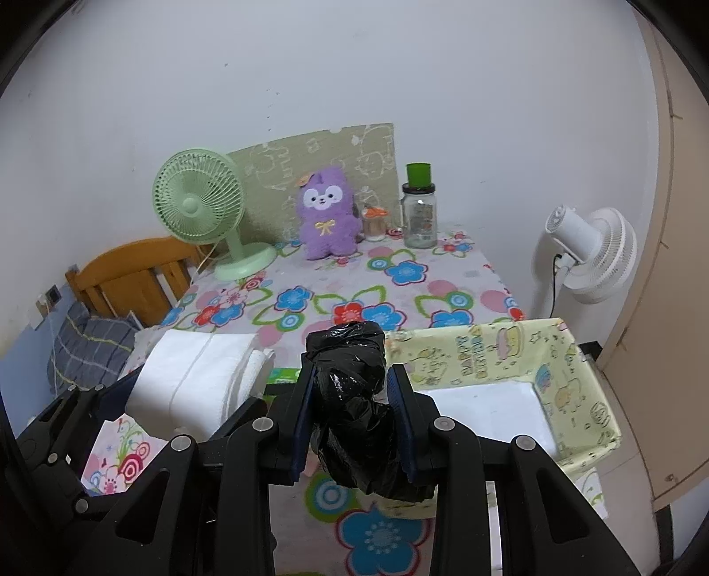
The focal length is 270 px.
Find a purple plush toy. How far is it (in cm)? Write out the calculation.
Pixel: (331, 228)
Opposite edges: (299, 215), (352, 209)
Size in pixels = √((352 - 299)² + (215 - 209)²) = 53 px
Real size ≈ 12.3 cm
Depth = focal length × real size / size in pixels = 270 × 12.3 / 53 = 62.7 cm
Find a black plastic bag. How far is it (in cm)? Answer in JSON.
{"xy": [353, 438], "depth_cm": 10.0}
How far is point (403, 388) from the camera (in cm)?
9.8
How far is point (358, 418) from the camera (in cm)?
10.2
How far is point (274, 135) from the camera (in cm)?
57.3
